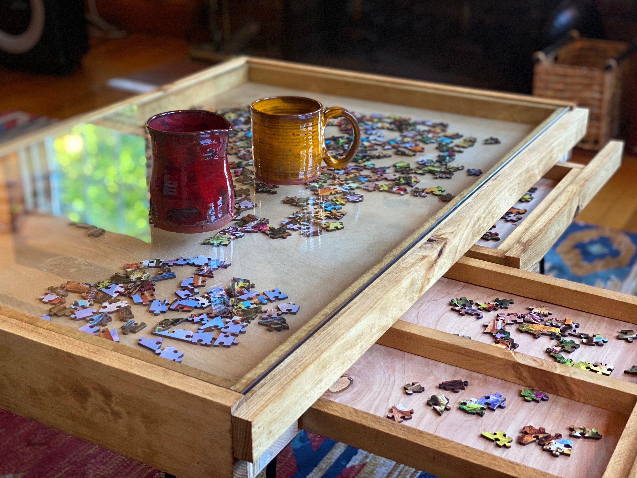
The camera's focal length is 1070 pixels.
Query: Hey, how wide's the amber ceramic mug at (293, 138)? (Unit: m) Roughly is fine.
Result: Best guess: 0.12 m.
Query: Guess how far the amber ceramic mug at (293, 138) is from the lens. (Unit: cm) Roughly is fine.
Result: Around 120 cm.
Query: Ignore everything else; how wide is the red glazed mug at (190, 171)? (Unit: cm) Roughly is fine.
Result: I'd say 8 cm.
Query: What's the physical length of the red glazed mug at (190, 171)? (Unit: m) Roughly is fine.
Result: I'd say 0.13 m.
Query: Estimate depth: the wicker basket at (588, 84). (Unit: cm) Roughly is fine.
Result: Depth: 236 cm.
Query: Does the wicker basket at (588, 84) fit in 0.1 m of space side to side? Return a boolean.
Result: false
